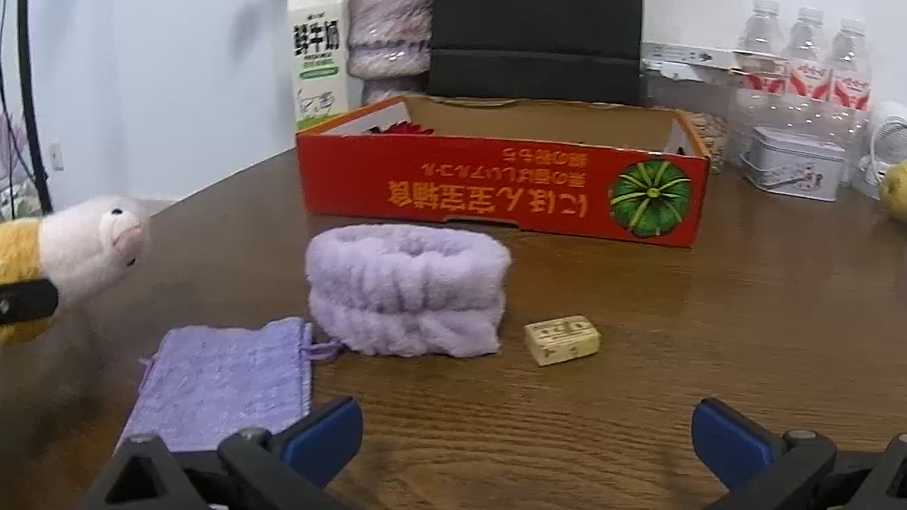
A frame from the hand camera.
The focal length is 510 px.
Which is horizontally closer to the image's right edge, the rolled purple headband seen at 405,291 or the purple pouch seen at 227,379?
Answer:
the rolled purple headband
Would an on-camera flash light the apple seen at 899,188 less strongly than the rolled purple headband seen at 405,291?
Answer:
yes
